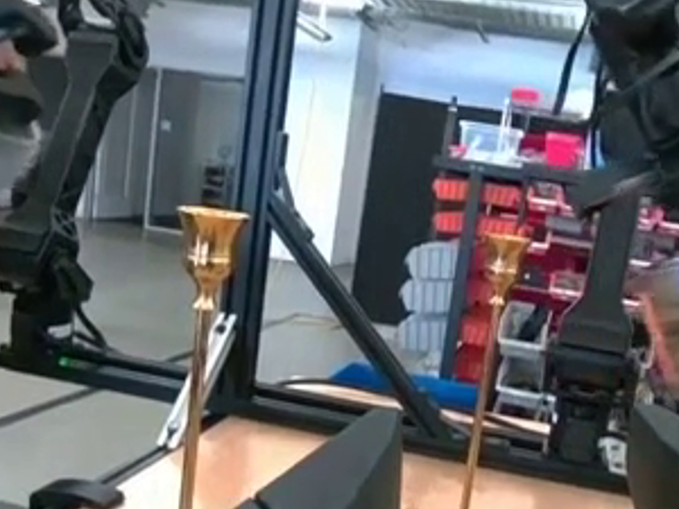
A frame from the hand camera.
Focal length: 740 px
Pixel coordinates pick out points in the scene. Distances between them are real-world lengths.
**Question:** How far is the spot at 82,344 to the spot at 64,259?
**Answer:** 10.9 cm.

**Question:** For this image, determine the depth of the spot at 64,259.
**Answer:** 90.1 cm.

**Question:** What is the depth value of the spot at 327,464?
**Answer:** 8.2 cm.

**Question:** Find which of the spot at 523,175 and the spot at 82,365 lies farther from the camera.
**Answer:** The spot at 523,175.

